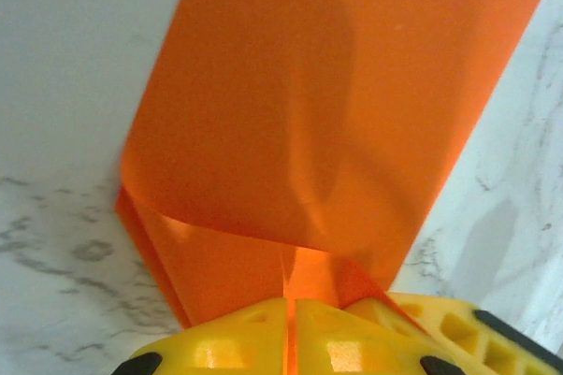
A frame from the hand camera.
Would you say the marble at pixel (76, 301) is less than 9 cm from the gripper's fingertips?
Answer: yes
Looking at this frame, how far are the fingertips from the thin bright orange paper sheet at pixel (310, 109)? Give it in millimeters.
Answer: 53 mm
